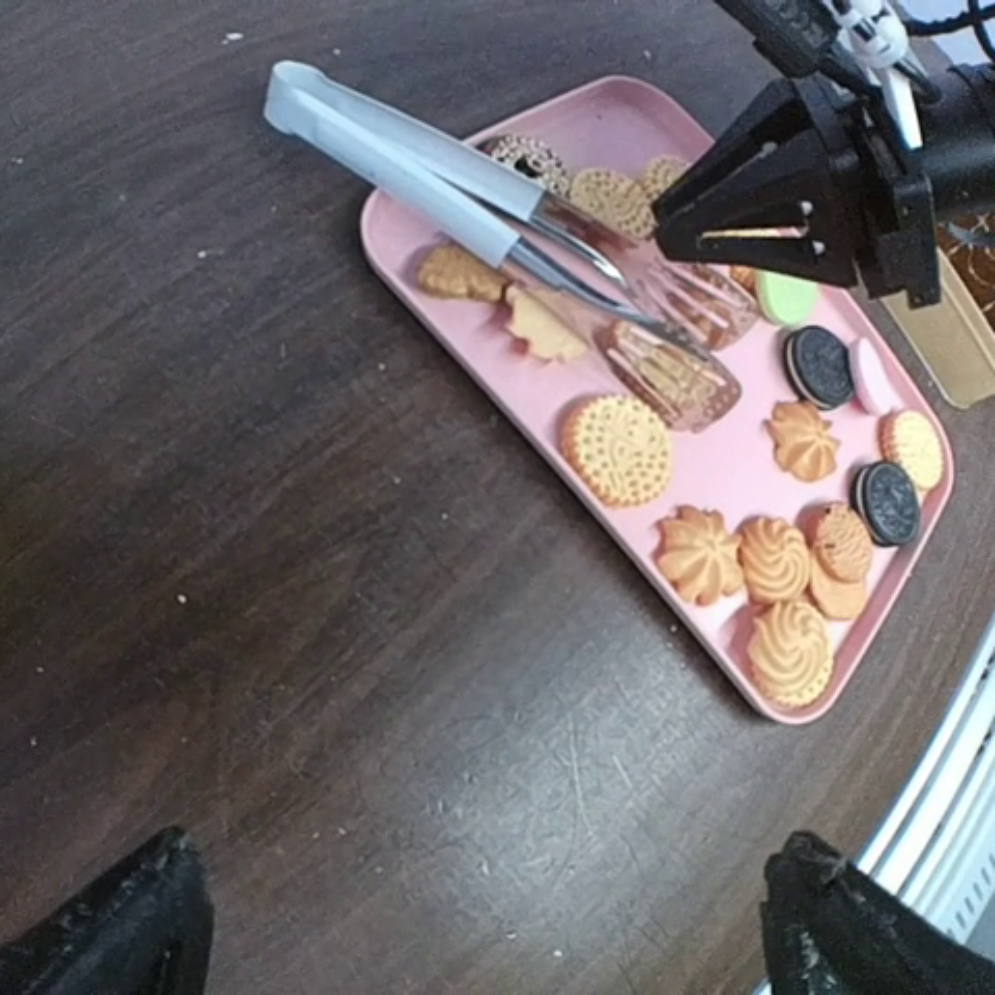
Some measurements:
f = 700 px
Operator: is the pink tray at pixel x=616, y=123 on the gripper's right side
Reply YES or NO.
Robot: YES.
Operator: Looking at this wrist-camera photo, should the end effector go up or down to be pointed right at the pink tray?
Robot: Up.
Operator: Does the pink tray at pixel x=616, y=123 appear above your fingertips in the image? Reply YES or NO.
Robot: YES.
